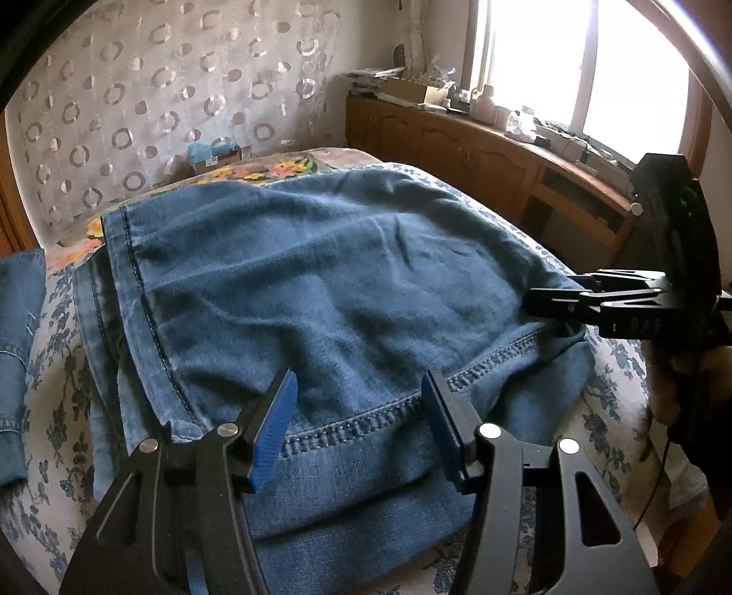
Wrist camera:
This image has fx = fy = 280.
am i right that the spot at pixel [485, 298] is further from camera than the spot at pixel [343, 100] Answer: Nope
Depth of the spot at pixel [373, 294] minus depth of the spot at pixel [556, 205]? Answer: Approximately -30.9in.
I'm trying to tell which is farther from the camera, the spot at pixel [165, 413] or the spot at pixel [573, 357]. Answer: The spot at pixel [573, 357], it's more distant.
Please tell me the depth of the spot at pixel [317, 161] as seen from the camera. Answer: About 44.4in from the camera.
